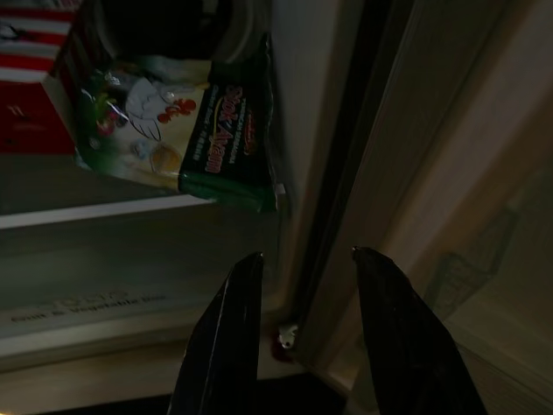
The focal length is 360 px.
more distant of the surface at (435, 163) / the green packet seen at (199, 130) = The green packet seen at (199, 130)
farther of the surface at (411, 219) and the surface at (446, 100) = The surface at (411, 219)
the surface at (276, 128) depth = 32.3cm
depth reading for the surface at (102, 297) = 46.6cm
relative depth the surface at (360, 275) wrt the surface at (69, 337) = -37.4cm
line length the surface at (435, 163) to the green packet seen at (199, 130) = 22.8cm
